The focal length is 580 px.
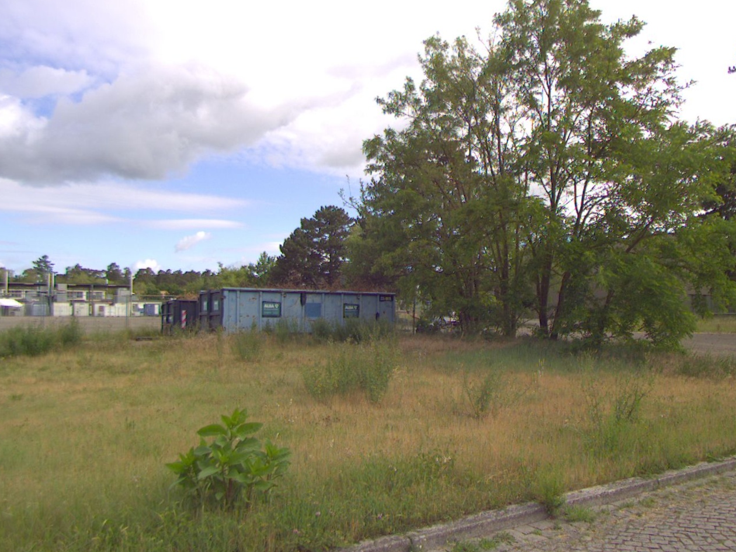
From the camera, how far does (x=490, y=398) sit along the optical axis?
8349mm

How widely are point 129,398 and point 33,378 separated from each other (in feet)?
12.7

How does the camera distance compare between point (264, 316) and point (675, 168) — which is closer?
point (675, 168)

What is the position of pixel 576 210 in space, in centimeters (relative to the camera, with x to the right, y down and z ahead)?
(590, -176, 1605)

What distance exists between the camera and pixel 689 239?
1277cm

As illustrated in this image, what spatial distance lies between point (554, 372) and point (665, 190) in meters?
4.89

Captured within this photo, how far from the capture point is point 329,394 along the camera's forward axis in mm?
8700

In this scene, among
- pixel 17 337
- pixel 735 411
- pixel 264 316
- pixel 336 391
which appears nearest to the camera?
pixel 735 411

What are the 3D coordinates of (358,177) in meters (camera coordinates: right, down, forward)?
(-0.33, -3.47, 21.32)

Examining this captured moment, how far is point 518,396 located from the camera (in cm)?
887

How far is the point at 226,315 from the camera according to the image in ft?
59.4

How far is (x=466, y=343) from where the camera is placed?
14461 millimetres

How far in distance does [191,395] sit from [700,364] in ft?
33.0

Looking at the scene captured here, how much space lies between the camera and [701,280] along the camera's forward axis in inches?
508

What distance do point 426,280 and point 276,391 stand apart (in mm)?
10878

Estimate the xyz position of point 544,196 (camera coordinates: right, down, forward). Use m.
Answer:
(4.49, -1.94, 14.49)

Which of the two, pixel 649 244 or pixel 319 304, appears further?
pixel 319 304

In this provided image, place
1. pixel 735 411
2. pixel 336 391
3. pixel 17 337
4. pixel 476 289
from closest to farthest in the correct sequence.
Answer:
pixel 735 411 → pixel 336 391 → pixel 17 337 → pixel 476 289

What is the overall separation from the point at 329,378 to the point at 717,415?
5469 mm

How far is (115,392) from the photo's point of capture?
30.8 ft

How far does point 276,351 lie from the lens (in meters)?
14.0

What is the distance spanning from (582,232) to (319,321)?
27.3 ft

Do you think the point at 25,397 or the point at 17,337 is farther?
the point at 17,337
